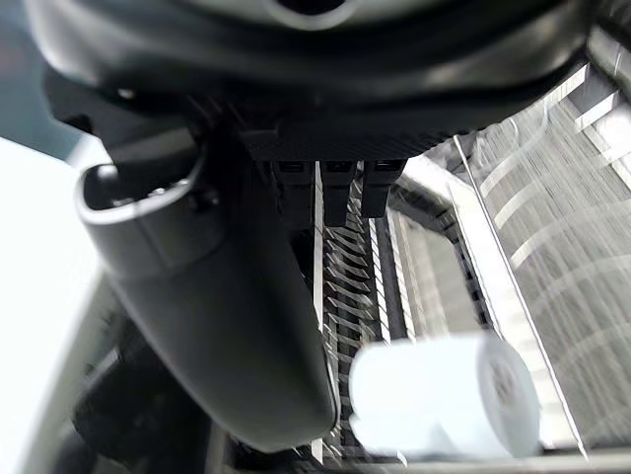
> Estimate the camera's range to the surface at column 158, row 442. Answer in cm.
roughly 21.9 centimetres
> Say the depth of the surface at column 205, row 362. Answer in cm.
roughly 6.1 centimetres
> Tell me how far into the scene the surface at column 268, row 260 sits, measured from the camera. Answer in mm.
roughly 61 millimetres
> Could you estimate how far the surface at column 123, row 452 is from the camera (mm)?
roughly 203 millimetres
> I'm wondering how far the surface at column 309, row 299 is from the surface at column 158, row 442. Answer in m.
roughly 0.227 metres
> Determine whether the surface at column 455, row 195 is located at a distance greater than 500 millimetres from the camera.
yep
